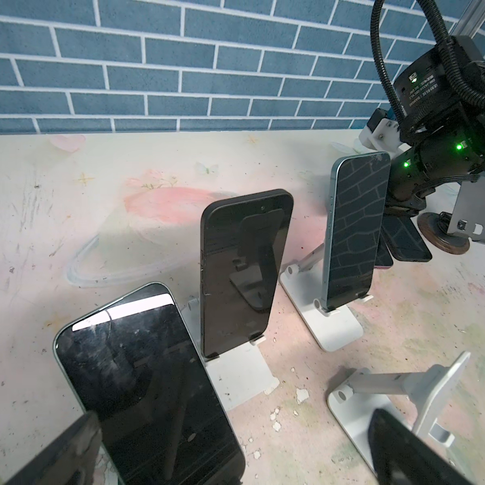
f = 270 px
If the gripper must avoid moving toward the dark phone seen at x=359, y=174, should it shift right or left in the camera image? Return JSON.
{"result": "left"}
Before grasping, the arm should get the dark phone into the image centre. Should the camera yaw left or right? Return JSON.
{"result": "right"}
